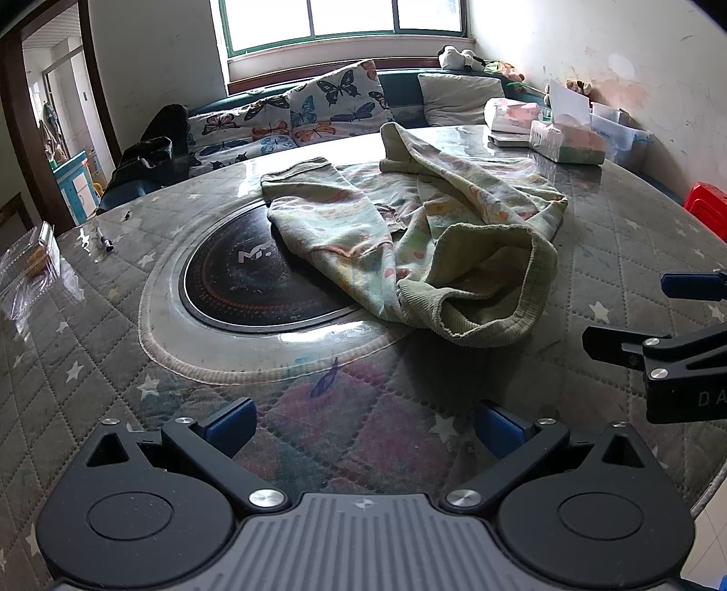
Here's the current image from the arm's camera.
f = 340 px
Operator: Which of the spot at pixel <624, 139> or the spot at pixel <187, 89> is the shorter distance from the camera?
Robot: the spot at pixel <624, 139>
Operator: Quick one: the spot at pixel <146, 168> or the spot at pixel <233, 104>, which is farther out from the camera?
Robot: the spot at pixel <233, 104>
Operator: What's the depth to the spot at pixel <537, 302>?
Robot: 0.152 m
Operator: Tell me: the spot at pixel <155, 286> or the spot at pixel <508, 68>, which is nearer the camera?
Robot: the spot at pixel <155, 286>
